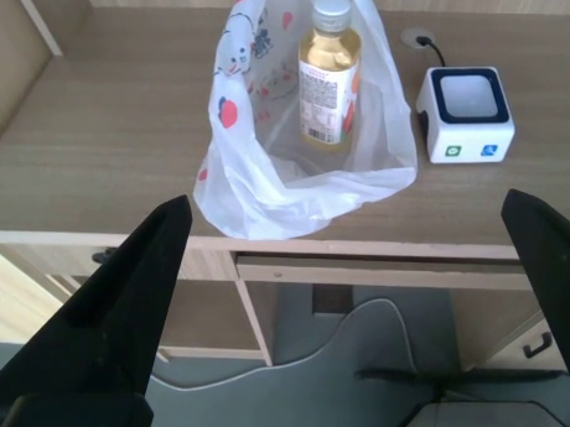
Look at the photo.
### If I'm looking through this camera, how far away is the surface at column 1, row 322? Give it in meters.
0.935

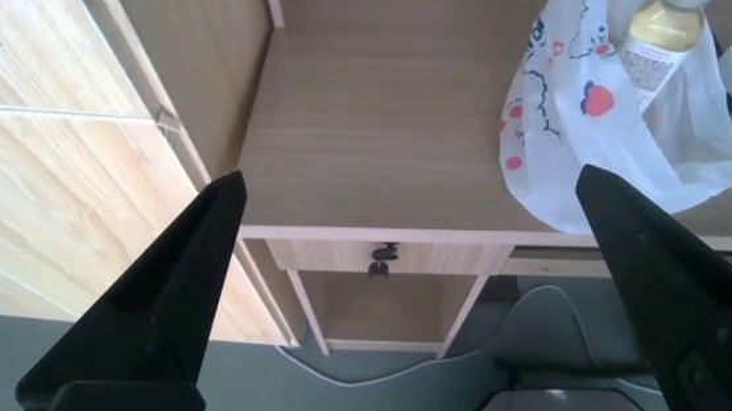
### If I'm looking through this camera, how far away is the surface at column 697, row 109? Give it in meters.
0.494

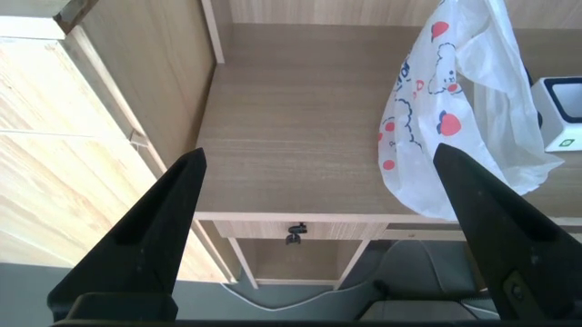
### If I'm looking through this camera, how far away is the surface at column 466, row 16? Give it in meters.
0.481

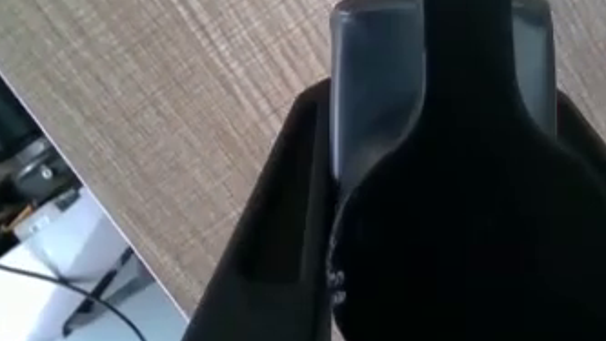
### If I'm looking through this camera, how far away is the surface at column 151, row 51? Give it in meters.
0.183

